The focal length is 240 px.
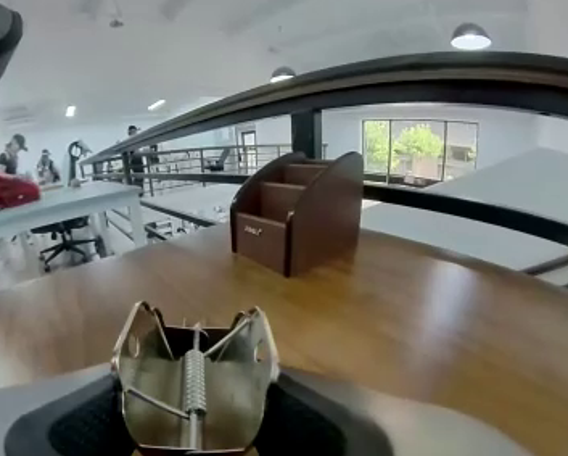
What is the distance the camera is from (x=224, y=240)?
37.2 cm

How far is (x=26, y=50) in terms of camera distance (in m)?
1.787

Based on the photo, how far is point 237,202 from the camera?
30.4 centimetres

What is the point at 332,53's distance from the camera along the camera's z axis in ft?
17.685

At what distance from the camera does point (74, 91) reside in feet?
8.600

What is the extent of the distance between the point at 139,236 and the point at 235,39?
5.252m

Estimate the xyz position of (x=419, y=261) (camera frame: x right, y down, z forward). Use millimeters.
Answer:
(174, 41, 313)

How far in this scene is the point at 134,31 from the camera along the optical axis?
9.627 ft

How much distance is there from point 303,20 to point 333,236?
18.102 feet

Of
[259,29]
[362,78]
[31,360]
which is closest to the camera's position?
[31,360]

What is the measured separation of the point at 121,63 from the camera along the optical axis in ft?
9.881

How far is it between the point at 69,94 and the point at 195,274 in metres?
4.511

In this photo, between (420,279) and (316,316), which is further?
(420,279)

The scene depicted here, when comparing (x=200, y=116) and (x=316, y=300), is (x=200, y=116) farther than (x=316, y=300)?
Yes

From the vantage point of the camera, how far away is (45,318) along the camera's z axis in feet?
0.495

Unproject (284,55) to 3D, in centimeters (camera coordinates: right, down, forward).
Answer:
(24.1, -415.7, 538.6)

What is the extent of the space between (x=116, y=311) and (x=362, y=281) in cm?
25.5
